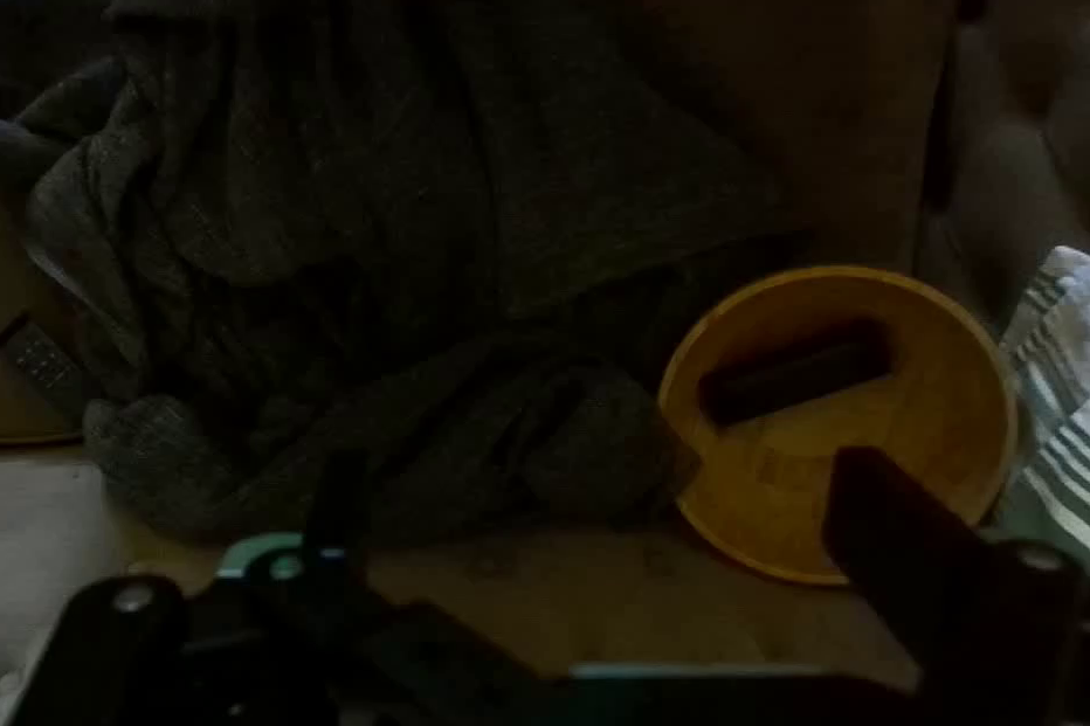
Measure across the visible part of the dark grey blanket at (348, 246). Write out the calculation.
Physical size: about 66.2 cm
Opposite edges: (28, 246), (779, 246)
Size in pixels = 779 - 28 = 751 px
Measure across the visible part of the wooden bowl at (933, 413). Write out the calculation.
Physical size: about 26.8 cm
Opposite edges: (691, 482), (994, 345)
Size in pixels = sqrt((994 - 691)^2 + (482 - 345)^2) = 333 px
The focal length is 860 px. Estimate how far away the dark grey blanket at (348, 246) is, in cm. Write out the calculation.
Depth = focal length * physical size / size in pixels = 860 * 66.2 / 751 = 75.8 cm
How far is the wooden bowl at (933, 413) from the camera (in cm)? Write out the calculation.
Depth = focal length * physical size / size in pixels = 860 * 26.8 / 333 = 69.2 cm
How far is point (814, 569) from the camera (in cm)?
75.2
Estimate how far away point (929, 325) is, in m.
0.701
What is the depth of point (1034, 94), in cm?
68.5
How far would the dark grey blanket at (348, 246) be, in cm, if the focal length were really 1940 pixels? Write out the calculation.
Depth = focal length * physical size / size in pixels = 1940 * 66.2 / 751 = 171.0 cm
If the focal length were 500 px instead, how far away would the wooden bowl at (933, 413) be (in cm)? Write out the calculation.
Depth = focal length * physical size / size in pixels = 500 * 26.8 / 333 = 40.2 cm
